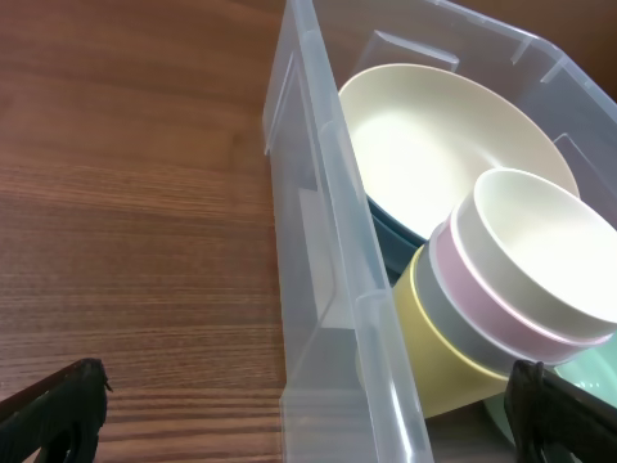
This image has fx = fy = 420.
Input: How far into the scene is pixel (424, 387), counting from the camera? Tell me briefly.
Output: Depth: 18.7 cm.
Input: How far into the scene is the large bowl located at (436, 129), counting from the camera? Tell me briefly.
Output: Depth: 37.8 cm.
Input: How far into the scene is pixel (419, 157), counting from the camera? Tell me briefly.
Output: Depth: 36.6 cm.
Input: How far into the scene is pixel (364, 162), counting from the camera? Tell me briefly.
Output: Depth: 33.7 cm.
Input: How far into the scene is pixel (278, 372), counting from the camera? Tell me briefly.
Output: Depth: 23.6 cm.
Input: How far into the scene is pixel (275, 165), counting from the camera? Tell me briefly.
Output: Depth: 32.5 cm.
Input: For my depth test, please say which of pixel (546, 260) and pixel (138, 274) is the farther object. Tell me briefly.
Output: My answer is pixel (138, 274).
